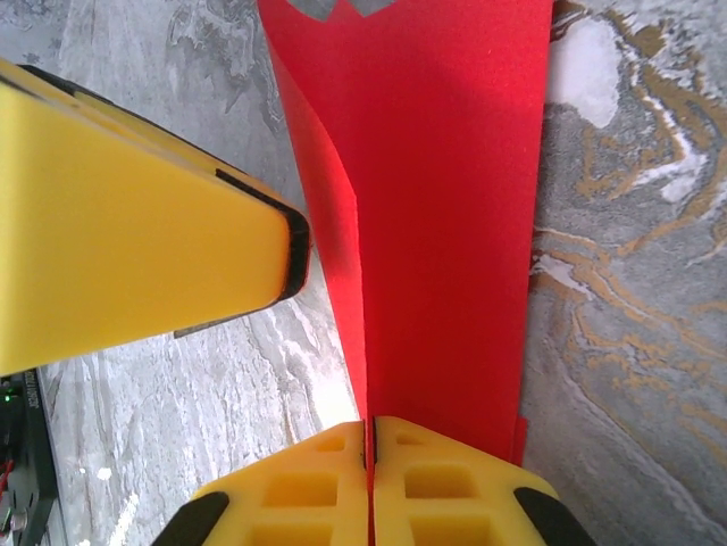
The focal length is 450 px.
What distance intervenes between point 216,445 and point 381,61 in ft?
0.436

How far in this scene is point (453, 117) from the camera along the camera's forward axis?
0.092 m

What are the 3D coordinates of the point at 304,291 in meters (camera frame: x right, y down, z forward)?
(-0.017, 0.005, 0.129)

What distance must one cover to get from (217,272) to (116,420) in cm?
20.5

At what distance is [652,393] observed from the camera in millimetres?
68

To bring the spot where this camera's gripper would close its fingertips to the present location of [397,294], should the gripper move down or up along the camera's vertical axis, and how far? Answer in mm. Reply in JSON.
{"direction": "up", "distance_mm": 31}

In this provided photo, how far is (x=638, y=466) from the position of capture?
6.8cm

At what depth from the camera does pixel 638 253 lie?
0.071 m

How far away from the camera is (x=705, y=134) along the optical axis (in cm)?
6.7

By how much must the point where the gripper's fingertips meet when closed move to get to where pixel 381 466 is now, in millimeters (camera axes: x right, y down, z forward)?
(1, -5, -23)

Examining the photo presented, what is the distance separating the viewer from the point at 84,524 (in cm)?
24.0

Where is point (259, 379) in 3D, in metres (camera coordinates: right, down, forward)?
(-0.033, 0.033, 0.140)

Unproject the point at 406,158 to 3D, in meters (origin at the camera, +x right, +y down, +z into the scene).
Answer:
(0.009, -0.025, 0.098)

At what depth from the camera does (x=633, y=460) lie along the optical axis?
0.224ft

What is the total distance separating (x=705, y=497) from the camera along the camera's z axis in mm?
62

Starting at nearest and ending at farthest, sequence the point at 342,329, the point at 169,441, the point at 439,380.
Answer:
the point at 439,380 < the point at 342,329 < the point at 169,441

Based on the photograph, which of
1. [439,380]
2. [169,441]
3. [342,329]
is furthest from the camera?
[169,441]

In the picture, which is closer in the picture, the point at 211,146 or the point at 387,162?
the point at 387,162

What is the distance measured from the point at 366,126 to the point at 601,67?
51 millimetres

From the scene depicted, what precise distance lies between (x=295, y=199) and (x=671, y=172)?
9.7 centimetres

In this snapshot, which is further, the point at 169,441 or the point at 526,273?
the point at 169,441

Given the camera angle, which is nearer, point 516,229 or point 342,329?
point 516,229

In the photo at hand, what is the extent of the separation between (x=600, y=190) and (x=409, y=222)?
37mm

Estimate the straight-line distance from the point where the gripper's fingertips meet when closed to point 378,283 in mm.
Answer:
34

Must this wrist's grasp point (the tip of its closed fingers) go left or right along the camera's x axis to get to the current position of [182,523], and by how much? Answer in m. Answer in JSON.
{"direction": "left", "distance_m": 0.025}

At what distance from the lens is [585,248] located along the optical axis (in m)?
0.077

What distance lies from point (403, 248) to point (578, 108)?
0.139 feet
